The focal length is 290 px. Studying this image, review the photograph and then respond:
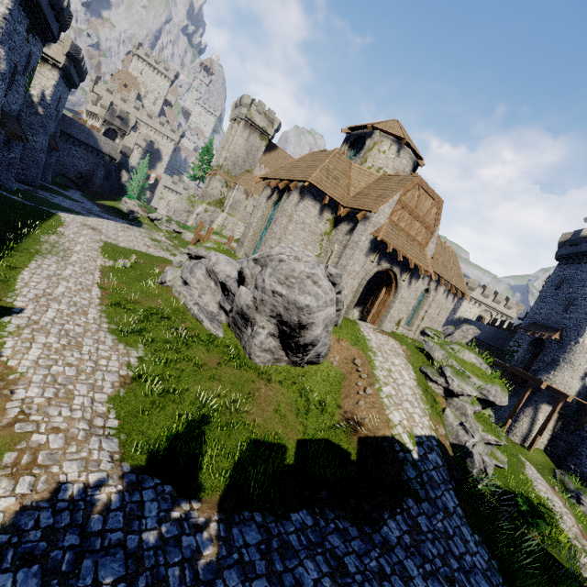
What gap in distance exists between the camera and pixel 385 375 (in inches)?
531

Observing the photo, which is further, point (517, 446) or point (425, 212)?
point (517, 446)

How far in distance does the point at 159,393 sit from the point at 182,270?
1061 cm

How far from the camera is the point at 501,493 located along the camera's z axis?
1415 centimetres

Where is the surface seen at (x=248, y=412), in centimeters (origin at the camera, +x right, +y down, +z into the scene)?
(-164, 429, 1061)

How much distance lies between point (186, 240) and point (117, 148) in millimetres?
27636

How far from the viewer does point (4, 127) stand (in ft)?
72.0

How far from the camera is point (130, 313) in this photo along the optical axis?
13.9 m

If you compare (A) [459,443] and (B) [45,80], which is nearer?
(A) [459,443]

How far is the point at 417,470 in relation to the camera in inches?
384

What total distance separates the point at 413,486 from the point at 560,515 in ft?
40.0

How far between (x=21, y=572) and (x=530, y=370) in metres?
39.2

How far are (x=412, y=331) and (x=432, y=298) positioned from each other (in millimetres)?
3559

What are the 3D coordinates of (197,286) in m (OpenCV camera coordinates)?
(-5.71, -0.41, 17.50)

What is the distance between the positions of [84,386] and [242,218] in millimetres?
50400

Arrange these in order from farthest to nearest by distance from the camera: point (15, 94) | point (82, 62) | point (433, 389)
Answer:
point (82, 62) → point (15, 94) → point (433, 389)

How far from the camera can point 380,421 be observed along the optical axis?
11.1 metres

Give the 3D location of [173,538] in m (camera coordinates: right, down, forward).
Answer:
(-2.34, 4.79, 5.73)

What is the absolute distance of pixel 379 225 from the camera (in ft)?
54.2

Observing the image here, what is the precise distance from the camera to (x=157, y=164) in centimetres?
7894

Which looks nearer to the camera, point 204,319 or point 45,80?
point 204,319

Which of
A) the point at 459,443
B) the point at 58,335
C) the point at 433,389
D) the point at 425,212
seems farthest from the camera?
the point at 425,212

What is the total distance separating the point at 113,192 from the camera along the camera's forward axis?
57188 mm
